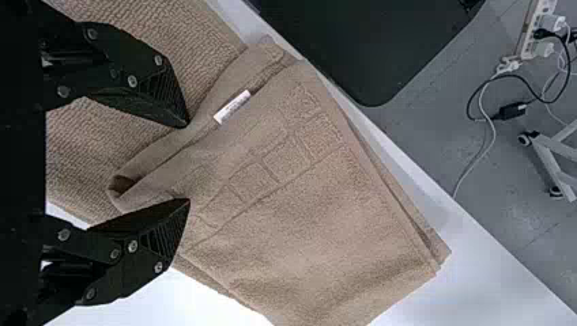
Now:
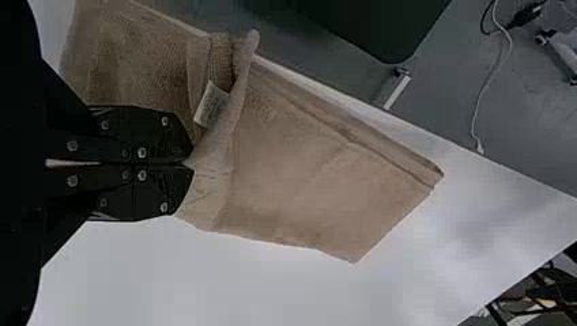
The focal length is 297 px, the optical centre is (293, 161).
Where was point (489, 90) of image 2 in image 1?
[469, 179]
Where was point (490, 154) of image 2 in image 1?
hidden
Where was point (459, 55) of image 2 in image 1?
[442, 133]
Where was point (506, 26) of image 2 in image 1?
[491, 116]
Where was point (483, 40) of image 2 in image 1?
[468, 125]
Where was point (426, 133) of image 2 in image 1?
[352, 111]
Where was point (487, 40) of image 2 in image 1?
[472, 125]
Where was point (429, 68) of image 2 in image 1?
[410, 139]
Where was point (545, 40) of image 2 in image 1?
[528, 140]
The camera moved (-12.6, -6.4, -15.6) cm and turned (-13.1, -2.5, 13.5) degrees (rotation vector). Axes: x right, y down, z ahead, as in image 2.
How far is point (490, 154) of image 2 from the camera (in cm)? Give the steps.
Same point in image 1: hidden, so can't triangulate
Depth ≈ 169.2 cm
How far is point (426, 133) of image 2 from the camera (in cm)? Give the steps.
Same point in image 1: (352, 111)
Lens distortion: small
With the camera's turn undone = (352, 111) rotated by (13.1, 2.5, -13.5) degrees = (348, 21)
Shift in y = 21 − 133 = -112 px
Pixels from centre = 21 − 161 = -140 px
Depth = (focal length × move down − pixels from centre × move ahead) ÷ shift = (297 × (-6.4) − (-140) × (-15.6)) ÷ (-112) = (-1900.8 − 2184) ÷ (-112) = -4084.8 ÷ (-112) = 36.5 cm
